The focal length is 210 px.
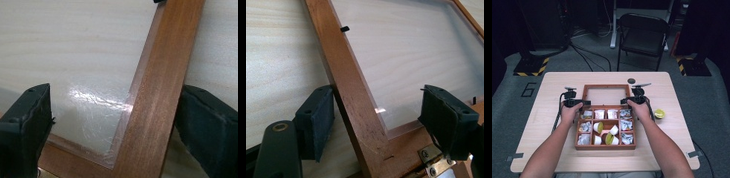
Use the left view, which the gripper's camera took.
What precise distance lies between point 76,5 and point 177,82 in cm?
12.5

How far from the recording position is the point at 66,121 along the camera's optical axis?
5.90 inches

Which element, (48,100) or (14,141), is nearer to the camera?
(14,141)

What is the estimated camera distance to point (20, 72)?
0.175 meters

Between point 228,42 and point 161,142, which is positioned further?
point 228,42

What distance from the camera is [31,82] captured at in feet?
0.551

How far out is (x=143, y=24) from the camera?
14.9cm

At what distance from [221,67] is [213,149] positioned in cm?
6.9

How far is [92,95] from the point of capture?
0.485ft

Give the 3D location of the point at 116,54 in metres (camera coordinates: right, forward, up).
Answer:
(-0.002, 0.150, 0.025)

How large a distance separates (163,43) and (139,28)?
51 mm

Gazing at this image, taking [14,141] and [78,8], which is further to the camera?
[78,8]

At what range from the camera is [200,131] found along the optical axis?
7.9cm

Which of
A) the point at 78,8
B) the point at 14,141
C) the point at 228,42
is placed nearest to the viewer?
the point at 14,141

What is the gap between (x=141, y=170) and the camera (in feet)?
0.271

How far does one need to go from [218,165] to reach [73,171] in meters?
0.054

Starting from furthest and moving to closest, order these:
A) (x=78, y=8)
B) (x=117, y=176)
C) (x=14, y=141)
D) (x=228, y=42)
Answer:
1. (x=78, y=8)
2. (x=228, y=42)
3. (x=117, y=176)
4. (x=14, y=141)

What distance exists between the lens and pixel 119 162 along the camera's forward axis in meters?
0.086

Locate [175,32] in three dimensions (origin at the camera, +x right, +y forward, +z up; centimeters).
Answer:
(2.6, 10.2, 2.6)

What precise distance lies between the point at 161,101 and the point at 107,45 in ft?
0.256

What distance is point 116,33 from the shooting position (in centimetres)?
15.4

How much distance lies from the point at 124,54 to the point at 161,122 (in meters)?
0.072

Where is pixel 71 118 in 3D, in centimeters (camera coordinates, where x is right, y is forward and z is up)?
(-3.4, 14.9, -2.1)
